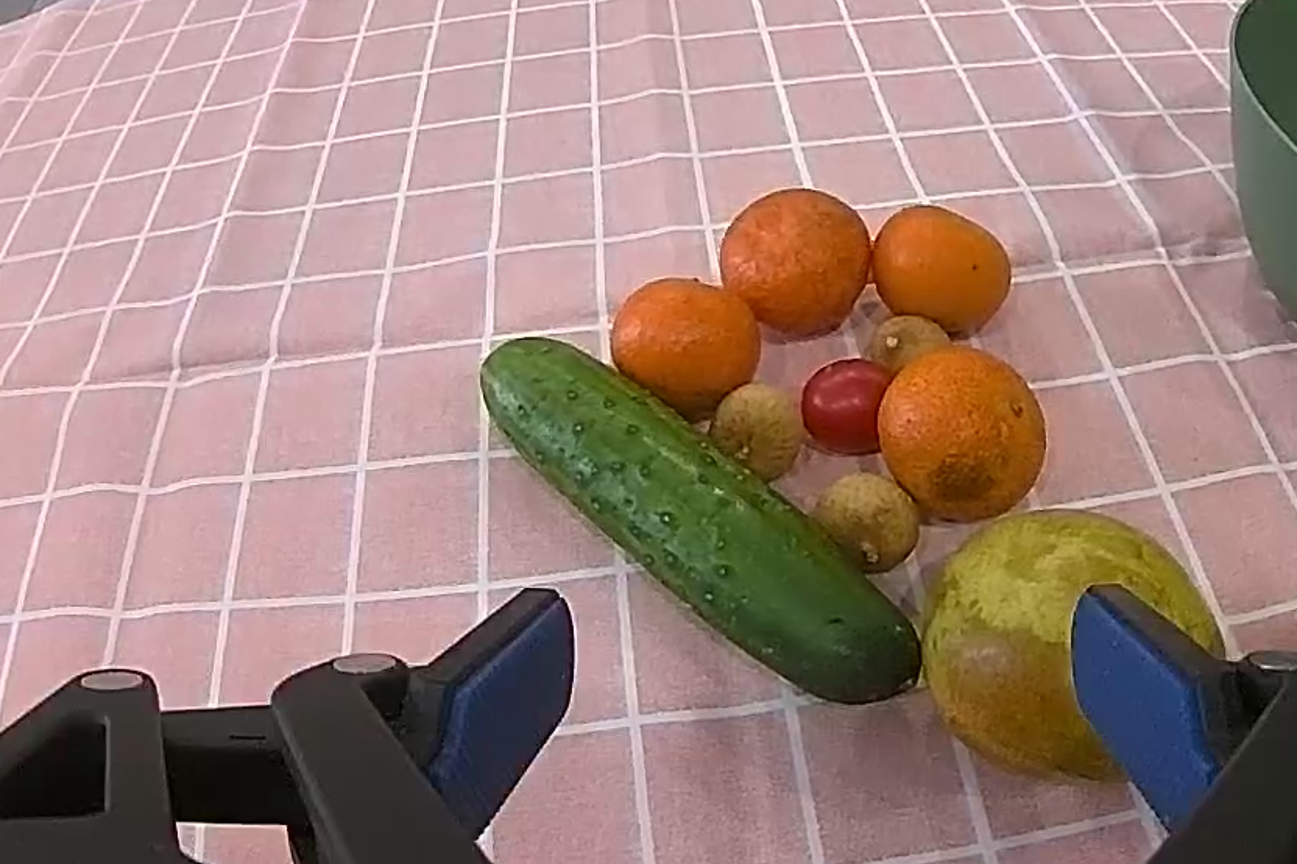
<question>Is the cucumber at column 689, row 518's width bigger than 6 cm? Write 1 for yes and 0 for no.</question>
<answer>0</answer>
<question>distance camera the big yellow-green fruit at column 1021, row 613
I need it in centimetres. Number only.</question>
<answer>24.0</answer>
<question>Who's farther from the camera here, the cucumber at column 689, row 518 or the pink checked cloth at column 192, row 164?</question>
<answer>pink checked cloth</answer>
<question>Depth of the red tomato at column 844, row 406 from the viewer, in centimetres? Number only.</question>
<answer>32.9</answer>
